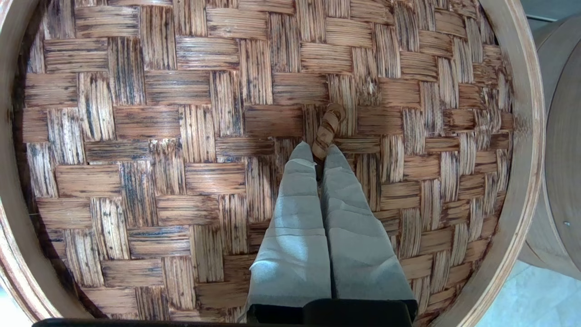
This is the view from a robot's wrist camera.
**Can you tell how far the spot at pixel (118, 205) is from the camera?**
about 4.9 inches

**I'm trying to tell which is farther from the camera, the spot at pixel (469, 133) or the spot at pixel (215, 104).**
the spot at pixel (469, 133)

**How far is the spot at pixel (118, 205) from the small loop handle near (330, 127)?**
about 3.8 inches

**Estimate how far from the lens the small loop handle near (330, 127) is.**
about 5.2 inches

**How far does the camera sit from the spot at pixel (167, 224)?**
about 5.1 inches

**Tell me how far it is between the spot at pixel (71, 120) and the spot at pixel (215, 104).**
about 2.2 inches

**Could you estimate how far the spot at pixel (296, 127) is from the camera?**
about 5.4 inches

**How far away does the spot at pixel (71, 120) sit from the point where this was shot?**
about 4.6 inches

